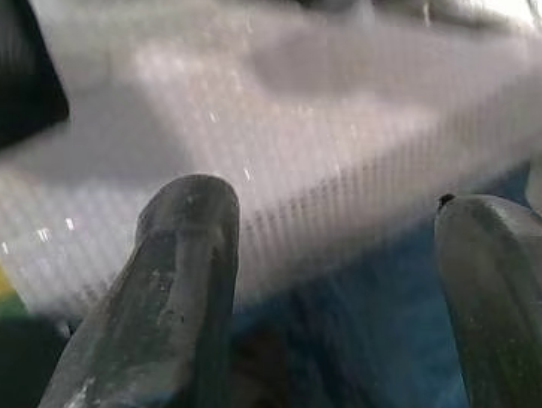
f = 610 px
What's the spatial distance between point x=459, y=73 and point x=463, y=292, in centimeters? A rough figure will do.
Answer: About 34 centimeters.
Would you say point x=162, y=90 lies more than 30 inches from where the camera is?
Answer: No.
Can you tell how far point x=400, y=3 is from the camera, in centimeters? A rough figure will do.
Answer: About 22 centimeters.
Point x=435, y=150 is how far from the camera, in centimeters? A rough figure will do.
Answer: About 42 centimeters.
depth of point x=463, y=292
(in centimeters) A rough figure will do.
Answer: About 9 centimeters.
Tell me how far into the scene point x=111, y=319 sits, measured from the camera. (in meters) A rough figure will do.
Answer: About 0.07 meters.
